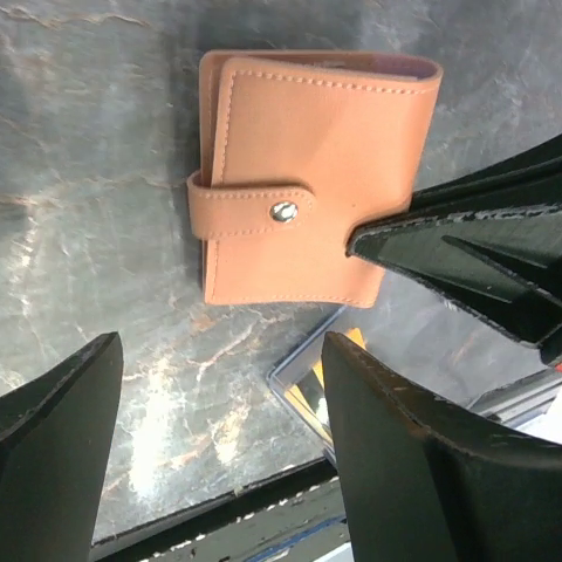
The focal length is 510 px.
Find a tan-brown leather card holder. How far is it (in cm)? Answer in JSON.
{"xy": [314, 116], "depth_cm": 15.9}
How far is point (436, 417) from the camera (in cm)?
8.6
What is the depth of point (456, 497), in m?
0.064
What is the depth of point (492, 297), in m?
0.195
